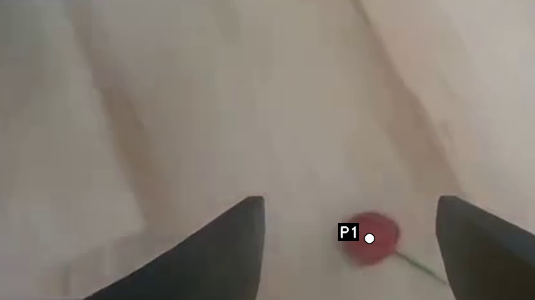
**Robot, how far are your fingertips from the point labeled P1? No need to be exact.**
8 cm

